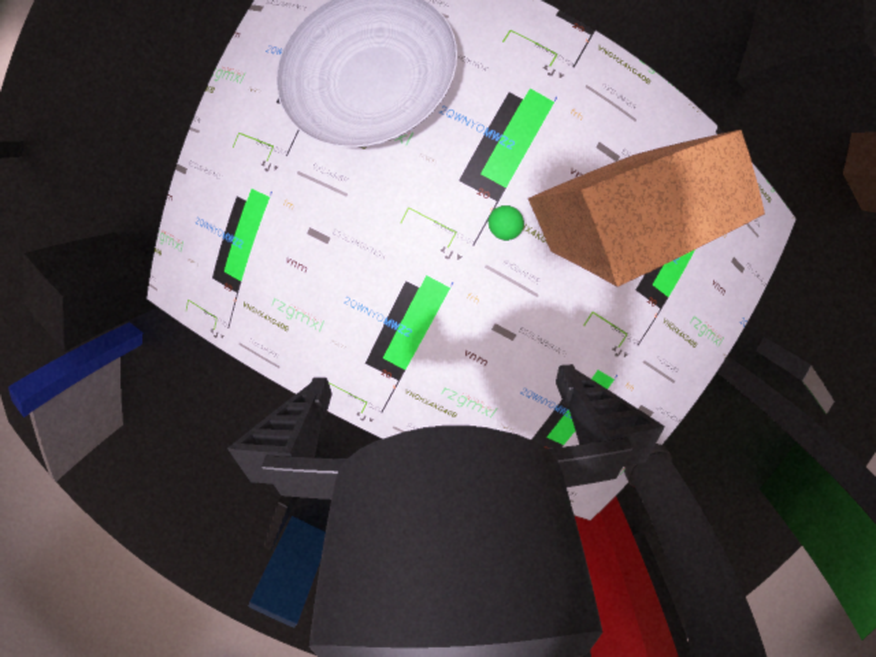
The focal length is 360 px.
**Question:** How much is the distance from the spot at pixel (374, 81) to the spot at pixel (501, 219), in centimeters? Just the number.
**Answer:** 24.3

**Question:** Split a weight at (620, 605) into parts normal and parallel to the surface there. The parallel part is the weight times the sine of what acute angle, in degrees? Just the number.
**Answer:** 90

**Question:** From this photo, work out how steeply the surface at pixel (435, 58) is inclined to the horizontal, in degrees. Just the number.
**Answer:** 41

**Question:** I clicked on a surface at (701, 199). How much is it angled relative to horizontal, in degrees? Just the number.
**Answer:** 0

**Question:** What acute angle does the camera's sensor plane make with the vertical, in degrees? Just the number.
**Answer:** 71

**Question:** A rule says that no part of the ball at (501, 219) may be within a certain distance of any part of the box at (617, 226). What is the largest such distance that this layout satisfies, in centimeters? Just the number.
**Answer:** 1.8

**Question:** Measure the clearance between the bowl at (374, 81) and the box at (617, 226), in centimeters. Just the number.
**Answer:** 14.4

